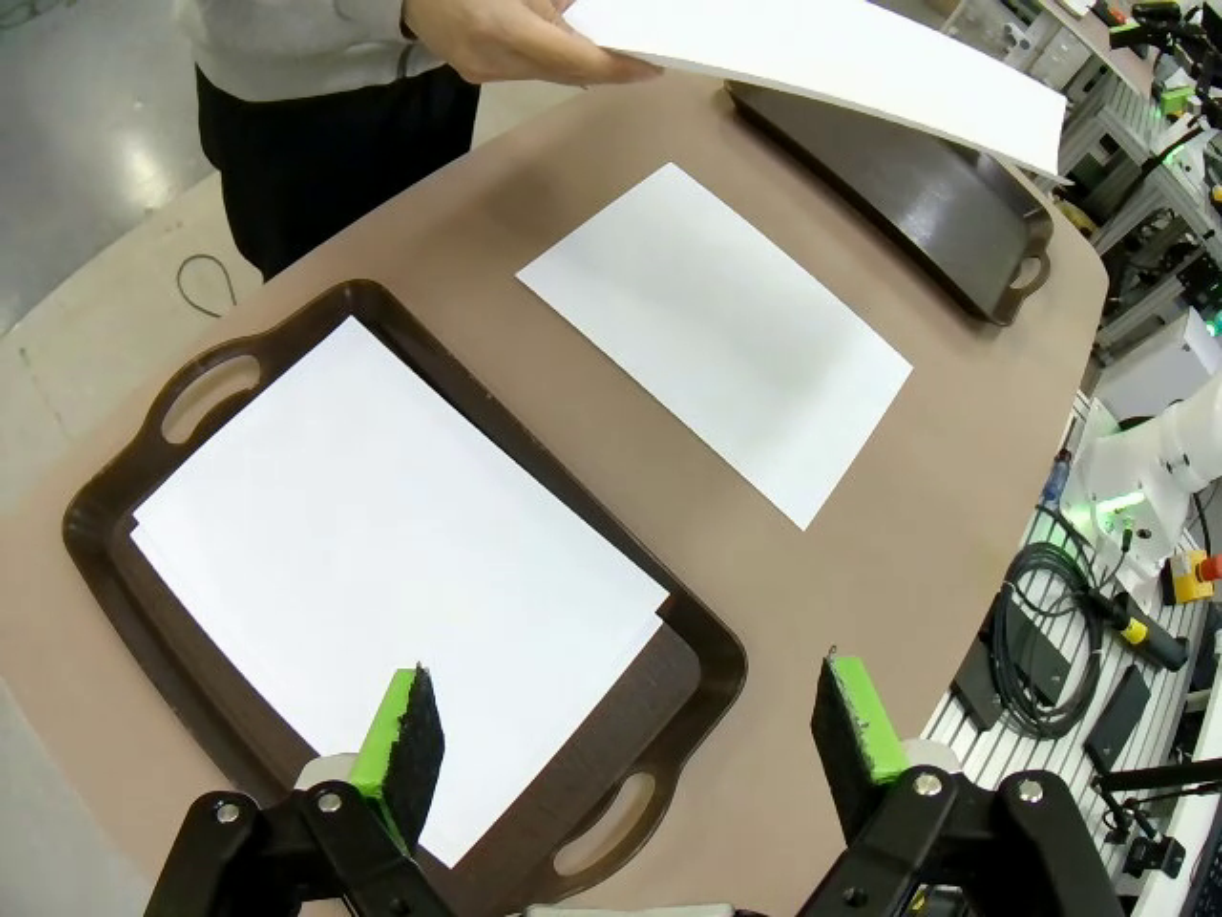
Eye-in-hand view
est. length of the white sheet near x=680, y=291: 294 mm
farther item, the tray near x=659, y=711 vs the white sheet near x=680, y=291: the white sheet
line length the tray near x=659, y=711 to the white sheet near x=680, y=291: 328 mm
